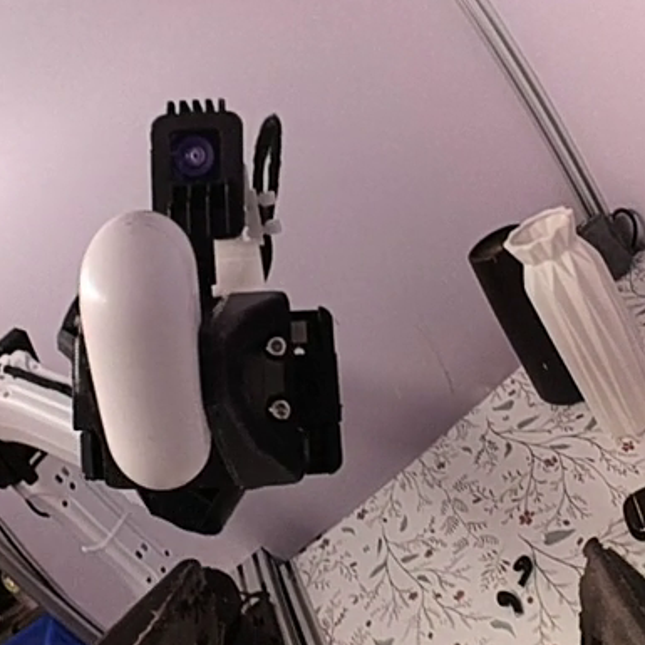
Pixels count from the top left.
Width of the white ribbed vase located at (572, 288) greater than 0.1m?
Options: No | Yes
No
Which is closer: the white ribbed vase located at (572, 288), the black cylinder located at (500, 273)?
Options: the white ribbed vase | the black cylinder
the white ribbed vase
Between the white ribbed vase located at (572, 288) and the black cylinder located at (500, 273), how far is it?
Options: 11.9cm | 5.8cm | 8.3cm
11.9cm
